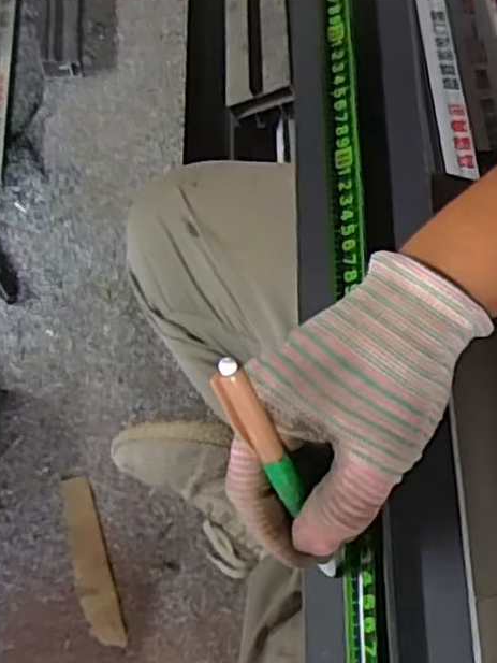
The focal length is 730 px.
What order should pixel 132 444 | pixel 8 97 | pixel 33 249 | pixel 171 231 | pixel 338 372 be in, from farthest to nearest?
pixel 8 97 → pixel 33 249 → pixel 132 444 → pixel 171 231 → pixel 338 372

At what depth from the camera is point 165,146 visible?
911mm

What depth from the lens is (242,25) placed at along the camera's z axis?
860mm

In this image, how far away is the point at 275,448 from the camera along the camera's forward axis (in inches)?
11.73

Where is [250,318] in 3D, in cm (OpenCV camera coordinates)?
(0.2, -0.9, 48.6)

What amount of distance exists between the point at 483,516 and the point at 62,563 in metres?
0.45

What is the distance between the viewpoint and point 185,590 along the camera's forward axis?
66.3 centimetres

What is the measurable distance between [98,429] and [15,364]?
0.399 ft

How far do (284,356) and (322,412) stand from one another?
2.9cm

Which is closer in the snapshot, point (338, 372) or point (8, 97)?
point (338, 372)

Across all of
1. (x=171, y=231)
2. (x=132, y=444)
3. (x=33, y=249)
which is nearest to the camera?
(x=171, y=231)

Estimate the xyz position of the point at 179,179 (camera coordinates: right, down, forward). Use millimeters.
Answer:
(-50, -110, 537)

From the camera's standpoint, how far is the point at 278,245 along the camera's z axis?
486mm

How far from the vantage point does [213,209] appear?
19.91 inches

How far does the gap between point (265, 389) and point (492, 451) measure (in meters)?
0.14

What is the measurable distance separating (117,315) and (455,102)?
0.42 metres

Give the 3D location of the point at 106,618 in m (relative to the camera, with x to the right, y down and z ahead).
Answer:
(-0.125, 0.254, 0.660)

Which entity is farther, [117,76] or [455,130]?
[117,76]

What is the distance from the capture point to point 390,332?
0.30m

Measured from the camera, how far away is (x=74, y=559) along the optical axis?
689 mm

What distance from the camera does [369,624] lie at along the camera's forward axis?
1.082 feet

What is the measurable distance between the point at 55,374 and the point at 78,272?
126 mm

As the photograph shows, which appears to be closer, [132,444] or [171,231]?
[171,231]
